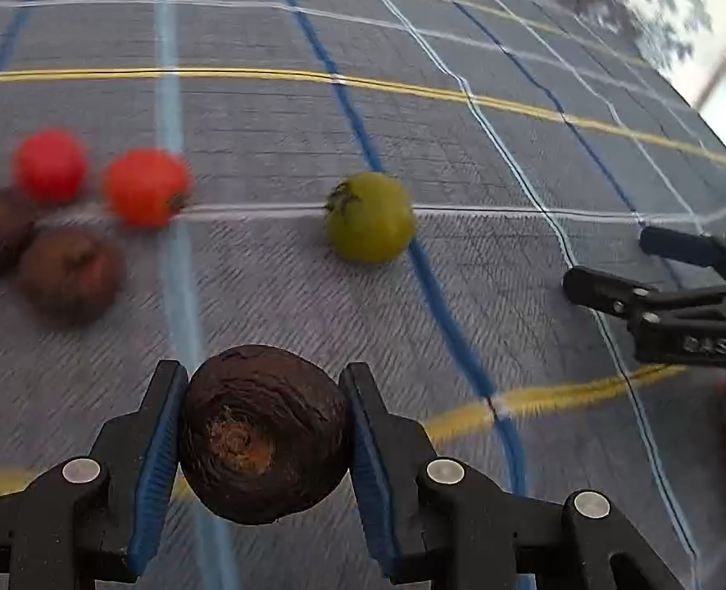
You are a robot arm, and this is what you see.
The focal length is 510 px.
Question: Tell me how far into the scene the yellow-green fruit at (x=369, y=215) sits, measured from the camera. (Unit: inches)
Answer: 7.5 in

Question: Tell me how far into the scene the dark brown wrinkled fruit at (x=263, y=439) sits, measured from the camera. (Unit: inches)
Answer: 3.9 in

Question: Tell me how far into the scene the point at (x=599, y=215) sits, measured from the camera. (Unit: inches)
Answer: 12.2 in

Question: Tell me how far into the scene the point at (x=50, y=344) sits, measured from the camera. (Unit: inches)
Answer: 5.7 in

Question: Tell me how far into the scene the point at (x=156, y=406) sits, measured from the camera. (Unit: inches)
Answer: 3.6 in

